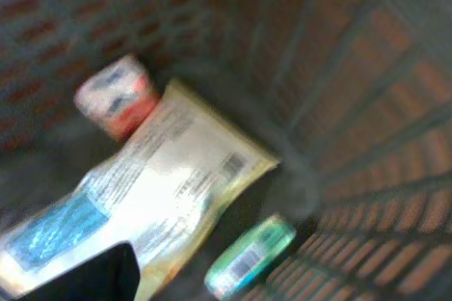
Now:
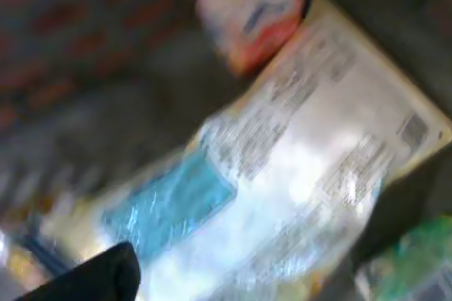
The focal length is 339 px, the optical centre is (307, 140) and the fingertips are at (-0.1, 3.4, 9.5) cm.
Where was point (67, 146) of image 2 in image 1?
out of view
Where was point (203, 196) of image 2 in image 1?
[84, 220]
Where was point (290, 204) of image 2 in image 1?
[146, 219]
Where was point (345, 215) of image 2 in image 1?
[183, 222]
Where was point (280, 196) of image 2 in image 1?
[139, 215]
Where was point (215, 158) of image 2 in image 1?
[94, 195]
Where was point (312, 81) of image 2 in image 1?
[159, 140]
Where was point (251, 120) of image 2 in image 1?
[118, 169]
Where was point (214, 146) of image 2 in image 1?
[92, 189]
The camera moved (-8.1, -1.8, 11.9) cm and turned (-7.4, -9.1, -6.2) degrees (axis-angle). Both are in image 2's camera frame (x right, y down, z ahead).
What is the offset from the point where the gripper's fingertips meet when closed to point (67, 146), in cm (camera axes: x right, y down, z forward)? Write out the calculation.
Same point in image 1: out of view, so can't triangulate
Depth by eye ≈ 21.2 cm
Right of the camera ≈ -15.2 cm
Down from the camera ≈ 0.4 cm
From the fingertips = (right, down, depth) - fingertips = (-15.2, 0.4, 21.2) - (-0.1, 3.4, 9.5) = (-15.1, -3.0, 11.7) cm
Between the fingers? no
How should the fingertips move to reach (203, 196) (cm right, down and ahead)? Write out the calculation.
Same point in image 1: (84, 220)
Lens distortion: too large to triangulate
Depth by eye ≈ 17.7 cm
Right of the camera = (x - centre x) * depth / focal length = (203 - 307) * 17.7 / 339 = -5.4 cm
Down from the camera = (y - centre y) * depth / focal length = (196 - 140) * 17.7 / 339 = 2.9 cm
From the fingertips = (right, down, depth) - fingertips = (-5.4, 2.9, 17.7) - (-0.1, 3.4, 9.5) = (-5.3, -0.5, 8.2) cm
Between the fingers? no
